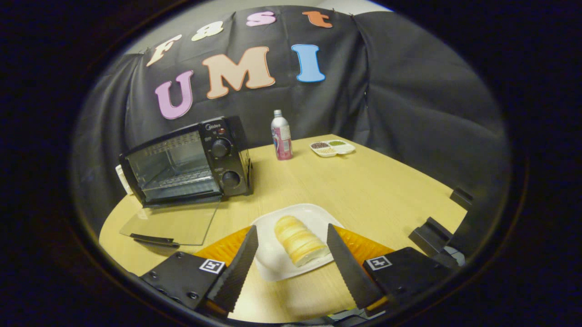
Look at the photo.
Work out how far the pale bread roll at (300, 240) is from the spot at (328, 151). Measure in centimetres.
41.5 cm.

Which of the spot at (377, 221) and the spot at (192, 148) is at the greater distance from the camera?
The spot at (192, 148).

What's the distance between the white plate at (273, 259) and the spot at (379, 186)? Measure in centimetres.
28.1 cm.

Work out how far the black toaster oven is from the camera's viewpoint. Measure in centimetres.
44.8 cm.

